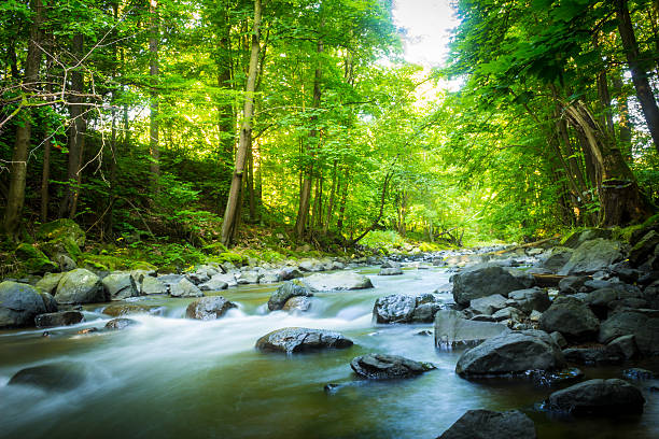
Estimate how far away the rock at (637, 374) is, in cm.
268.9
